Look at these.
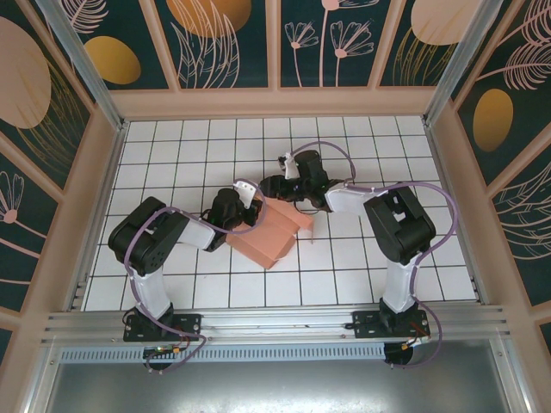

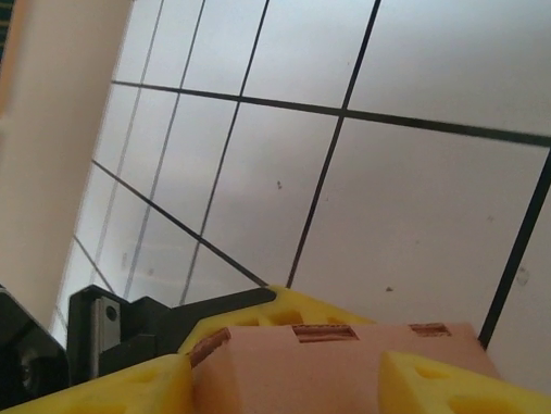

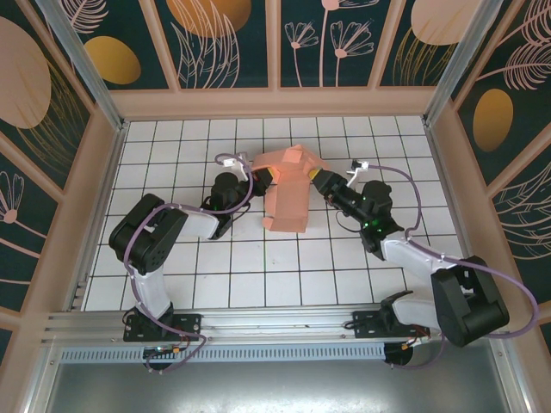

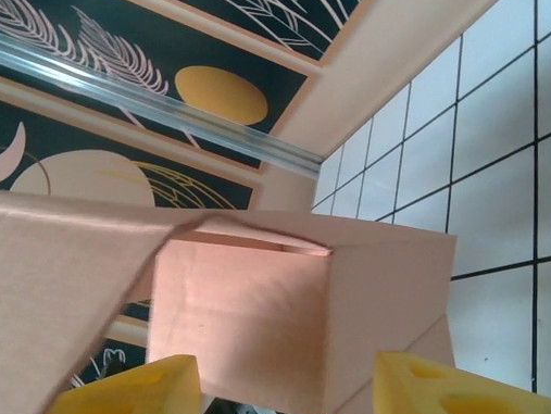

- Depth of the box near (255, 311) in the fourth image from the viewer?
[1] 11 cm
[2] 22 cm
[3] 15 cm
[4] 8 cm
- [1]
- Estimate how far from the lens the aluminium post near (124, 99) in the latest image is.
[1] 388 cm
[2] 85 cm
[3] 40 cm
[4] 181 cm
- [2]
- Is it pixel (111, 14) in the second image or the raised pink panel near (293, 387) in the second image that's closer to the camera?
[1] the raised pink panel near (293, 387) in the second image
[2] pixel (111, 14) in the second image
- [1]
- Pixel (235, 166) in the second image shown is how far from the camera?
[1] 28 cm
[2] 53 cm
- [1]
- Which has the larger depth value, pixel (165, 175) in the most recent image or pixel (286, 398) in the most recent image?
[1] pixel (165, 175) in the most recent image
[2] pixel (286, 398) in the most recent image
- [1]
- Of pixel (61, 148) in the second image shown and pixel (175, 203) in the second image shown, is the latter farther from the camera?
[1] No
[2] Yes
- [1]
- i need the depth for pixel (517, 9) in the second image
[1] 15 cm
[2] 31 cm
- [1]
